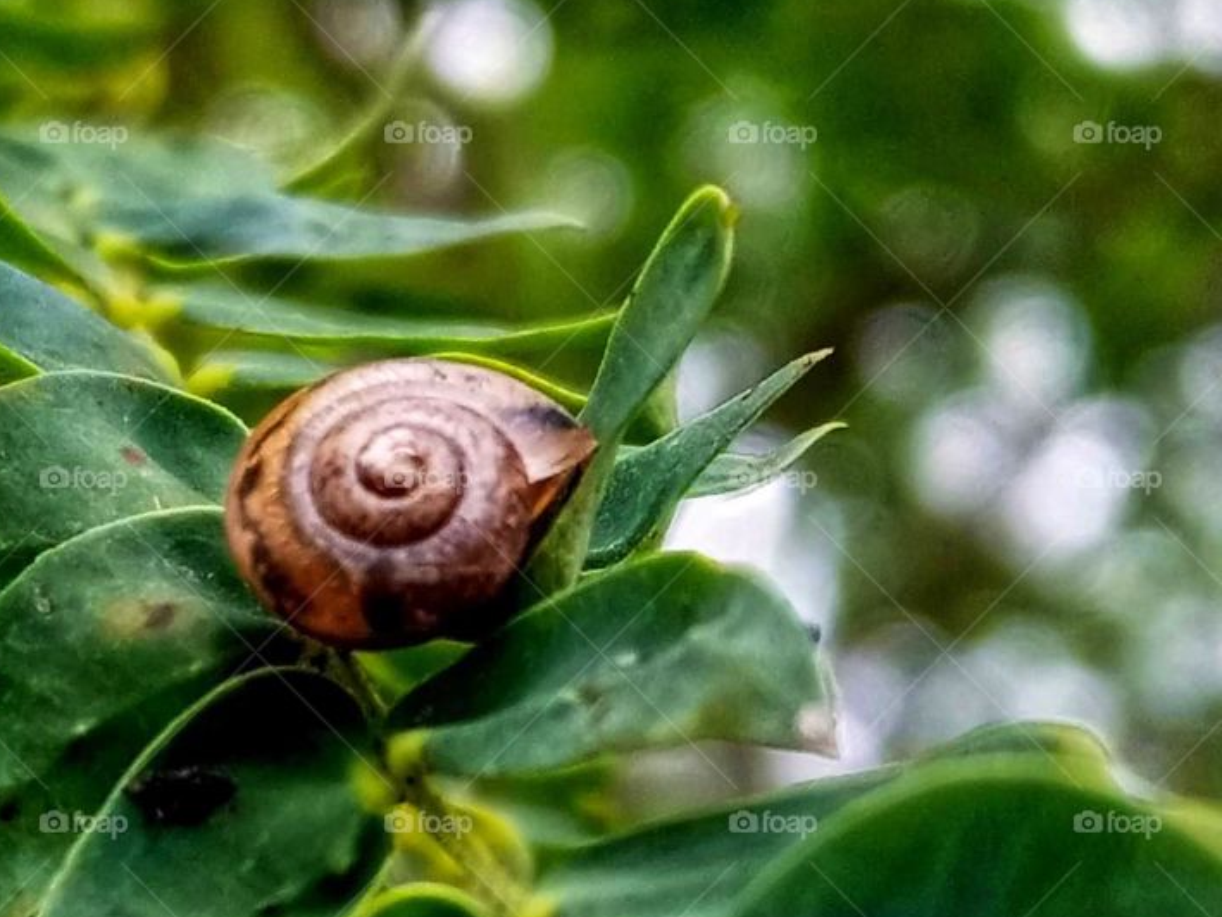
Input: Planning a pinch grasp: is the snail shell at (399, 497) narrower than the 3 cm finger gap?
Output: Yes
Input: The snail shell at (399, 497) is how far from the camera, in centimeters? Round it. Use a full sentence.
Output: From where the picture was taken, the snail shell at (399, 497) is about 14 cm away.
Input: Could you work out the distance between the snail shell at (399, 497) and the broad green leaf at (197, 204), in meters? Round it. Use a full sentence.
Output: Taking depth into account, the snail shell at (399, 497) and the broad green leaf at (197, 204) are 0.06 m apart.
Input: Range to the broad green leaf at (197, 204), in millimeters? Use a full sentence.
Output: The broad green leaf at (197, 204) appears at a camera distance of 189 mm.
